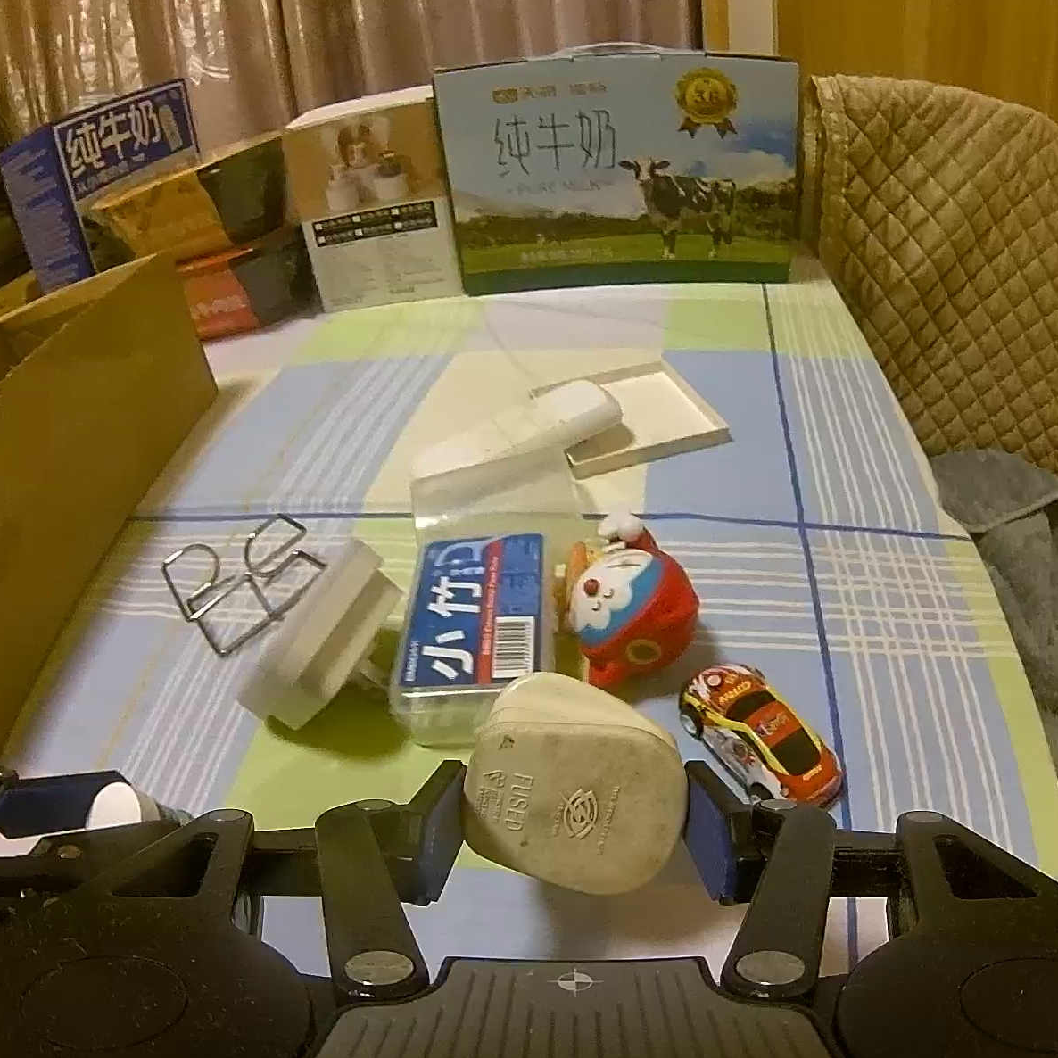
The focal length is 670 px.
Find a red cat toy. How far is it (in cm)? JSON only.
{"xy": [631, 614], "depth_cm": 22.0}
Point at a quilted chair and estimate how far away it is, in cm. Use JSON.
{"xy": [969, 256], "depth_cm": 50.2}
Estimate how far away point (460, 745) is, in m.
0.23
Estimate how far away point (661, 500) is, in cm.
31.9
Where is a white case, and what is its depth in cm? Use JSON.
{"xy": [586, 413], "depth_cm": 32.8}
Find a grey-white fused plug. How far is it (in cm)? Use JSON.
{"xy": [571, 793], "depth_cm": 12.6}
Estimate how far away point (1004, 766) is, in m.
0.21
